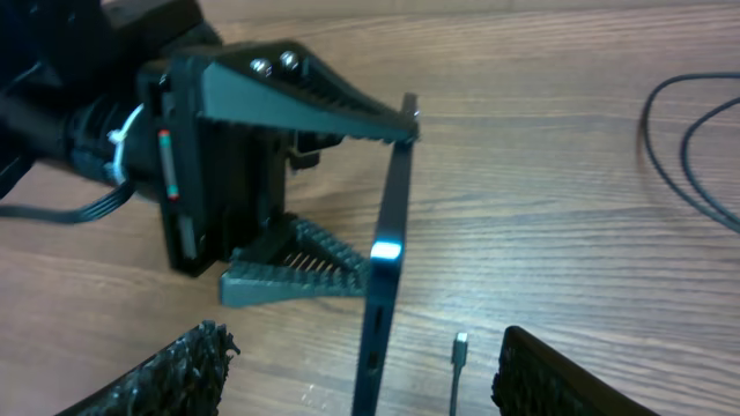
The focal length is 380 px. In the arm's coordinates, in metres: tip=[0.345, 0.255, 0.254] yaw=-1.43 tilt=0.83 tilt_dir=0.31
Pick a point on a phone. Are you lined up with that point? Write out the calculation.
Phone: pixel (387, 266)
Going straight down, the gripper lands at: (368, 344)
Gap right in the image ≈ 0.007 m
Gap up in the image ≈ 0.016 m
Image right, in the arm's axes = (cos(yaw), sin(yaw)) = (cos(-1.43), sin(-1.43)) = (0.140, -0.990)
Image up, in the arm's axes = (-sin(yaw), cos(yaw)) = (0.990, 0.140)
Move = gap right × image right + gap up × image up = 0.007 × (0.140, -0.990) + 0.016 × (0.990, 0.140) = (0.017, -0.005) m
Target = tip + move = (0.345, 0.255) + (0.017, -0.005) = (0.362, 0.250) m
Distance to move = √(0.017² + (-0.005)²) = 0.018 m
Lined up (within 0.02 m)? 0.018 < 0.02, so yes
